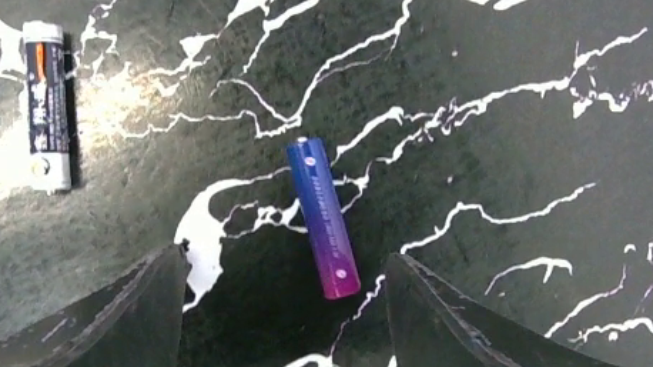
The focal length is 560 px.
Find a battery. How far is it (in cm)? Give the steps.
Pixel: (311, 169)
Endpoints: (302, 138), (343, 296)
Size in pixels = sqrt((343 - 302)^2 + (296 - 138)^2) = 163 px
Real size: about 4.5 cm
Depth = focal length * real size / size in pixels = 560 * 4.5 / 163 = 15.5 cm
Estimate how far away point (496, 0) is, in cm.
16.0
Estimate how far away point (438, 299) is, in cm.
10.8
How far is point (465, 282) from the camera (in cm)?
16.3
